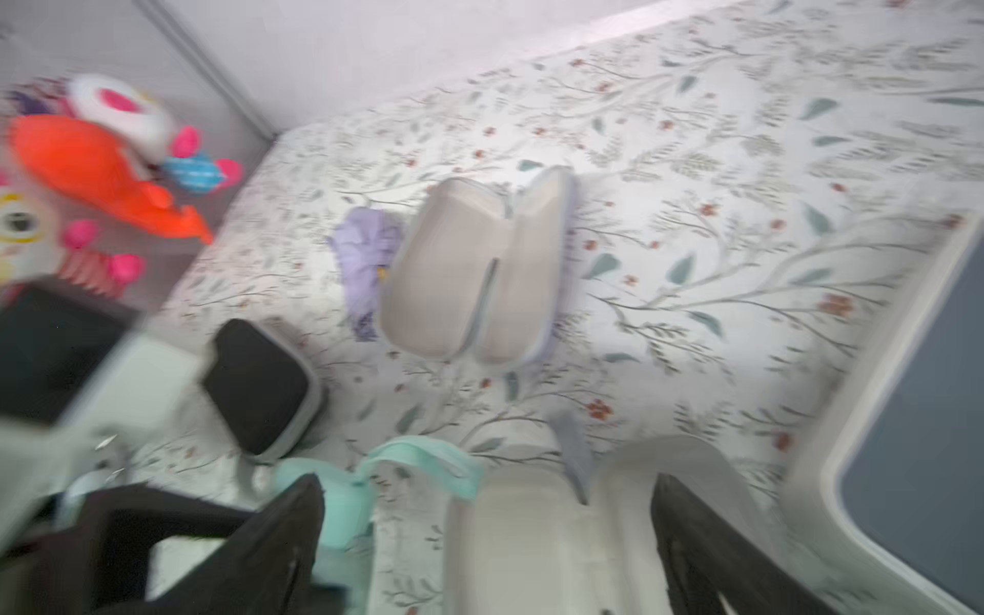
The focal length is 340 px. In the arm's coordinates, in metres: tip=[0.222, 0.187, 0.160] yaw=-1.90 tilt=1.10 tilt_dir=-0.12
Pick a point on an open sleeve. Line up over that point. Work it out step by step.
Open sleeve: at (549, 532)
Going straight down, the gripper lands at: (584, 528)
Gap right in the picture ~ -0.021 m
Gap up in the picture ~ -0.002 m
Picture right, in the arm's axes = (cos(yaw), sin(yaw)) = (cos(-1.90), sin(-1.90)) = (-0.323, -0.946)
Picture up, in the arm's axes = (-sin(yaw), cos(yaw)) = (0.946, -0.323)
Move = gap right * picture right + gap up * picture up = -0.021 * (-0.323, -0.946) + (-0.002) * (0.946, -0.323) = (0.005, 0.021) m
Target = tip + move = (0.222, 0.187) + (0.005, 0.021) = (0.227, 0.208) m
Distance to move = sqrt(0.005**2 + 0.021**2) = 0.022 m
Lined up to begin with (within 0.02 m)? 0.022 >= 0.02, so no
